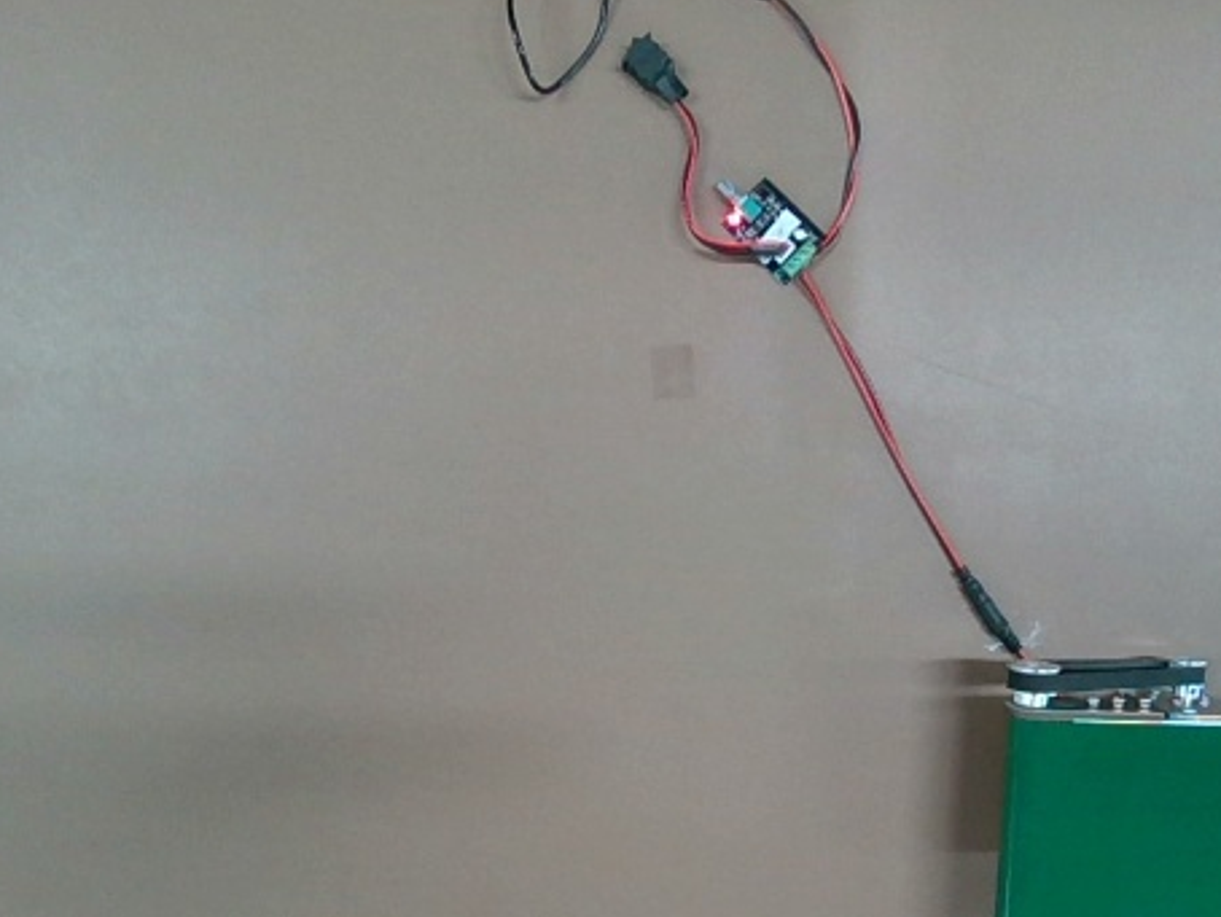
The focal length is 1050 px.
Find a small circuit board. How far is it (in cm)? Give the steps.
Pixel: (759, 213)
Endpoints: (726, 181), (807, 263)
Span in the image = sqrt((807 - 726)**2 + (263 - 181)**2) = 115 px
True span ~ 6.4 cm
Distance from the camera = focal length * true span / span in the image = 1050 * 6.4 / 115 = 58.4 cm
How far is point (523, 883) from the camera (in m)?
0.613
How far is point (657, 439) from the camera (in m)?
0.590
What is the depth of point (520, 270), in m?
0.574
